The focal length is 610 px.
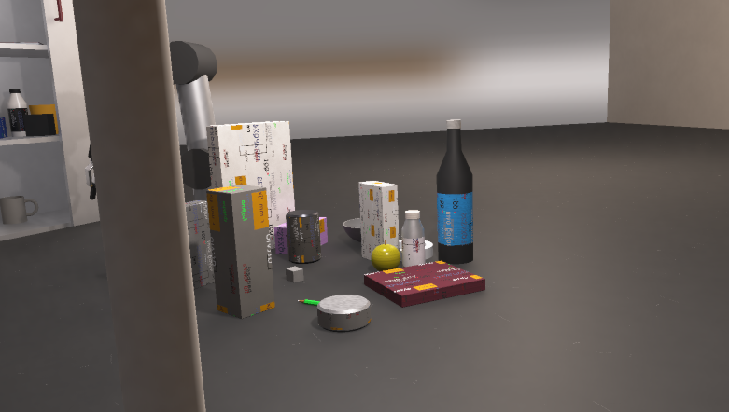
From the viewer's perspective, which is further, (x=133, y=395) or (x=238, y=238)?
(x=238, y=238)

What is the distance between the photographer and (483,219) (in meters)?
1.720

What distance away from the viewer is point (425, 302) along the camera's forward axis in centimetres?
105.1

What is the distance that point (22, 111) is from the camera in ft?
6.260

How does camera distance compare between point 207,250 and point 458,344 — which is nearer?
point 458,344

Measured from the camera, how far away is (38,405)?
0.742 m

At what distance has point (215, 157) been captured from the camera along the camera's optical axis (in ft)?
4.541

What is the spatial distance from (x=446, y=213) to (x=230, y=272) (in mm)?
483

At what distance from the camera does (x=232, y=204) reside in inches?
38.44

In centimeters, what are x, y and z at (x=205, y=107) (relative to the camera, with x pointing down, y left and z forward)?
(-24.2, 39.0, 148.9)

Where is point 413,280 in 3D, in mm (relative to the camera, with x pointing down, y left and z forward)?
(136, -89, 1111)

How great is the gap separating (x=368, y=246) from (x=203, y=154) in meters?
0.476

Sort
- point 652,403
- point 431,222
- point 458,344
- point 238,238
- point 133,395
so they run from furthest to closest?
1. point 431,222
2. point 238,238
3. point 458,344
4. point 652,403
5. point 133,395

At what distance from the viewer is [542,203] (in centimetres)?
192.1

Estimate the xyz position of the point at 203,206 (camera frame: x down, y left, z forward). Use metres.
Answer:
(0.001, 0.316, 1.190)

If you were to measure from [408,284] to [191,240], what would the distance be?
0.429 metres

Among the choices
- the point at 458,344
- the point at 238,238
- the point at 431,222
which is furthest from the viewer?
the point at 431,222

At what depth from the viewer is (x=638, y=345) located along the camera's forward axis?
84.2cm

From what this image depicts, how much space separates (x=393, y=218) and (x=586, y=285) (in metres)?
0.406

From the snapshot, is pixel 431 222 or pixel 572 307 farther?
pixel 431 222

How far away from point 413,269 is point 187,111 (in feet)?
2.311

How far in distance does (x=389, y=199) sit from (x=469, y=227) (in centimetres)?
17.8

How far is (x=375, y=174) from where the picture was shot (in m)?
2.813
